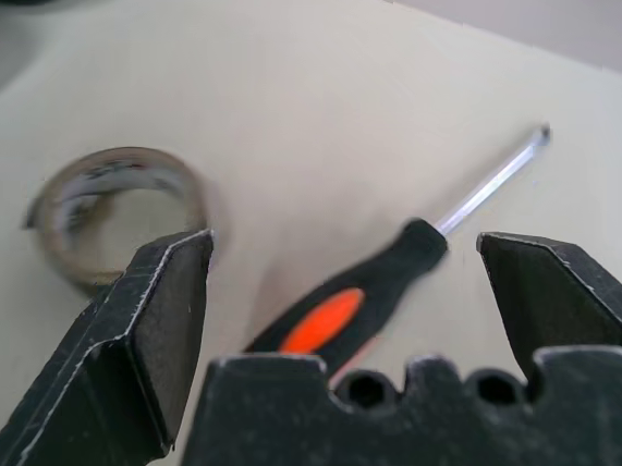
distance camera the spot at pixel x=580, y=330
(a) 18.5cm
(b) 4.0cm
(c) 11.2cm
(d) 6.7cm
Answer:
d
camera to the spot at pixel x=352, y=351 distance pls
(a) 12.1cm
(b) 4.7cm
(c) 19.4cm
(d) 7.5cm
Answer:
a
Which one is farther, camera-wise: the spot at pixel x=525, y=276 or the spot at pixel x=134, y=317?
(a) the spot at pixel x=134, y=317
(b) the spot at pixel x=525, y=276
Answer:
b
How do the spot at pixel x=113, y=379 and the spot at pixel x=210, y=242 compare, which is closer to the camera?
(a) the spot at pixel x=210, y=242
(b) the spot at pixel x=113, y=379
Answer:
b
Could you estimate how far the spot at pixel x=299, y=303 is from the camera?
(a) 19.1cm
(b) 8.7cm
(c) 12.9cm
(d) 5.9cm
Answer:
c
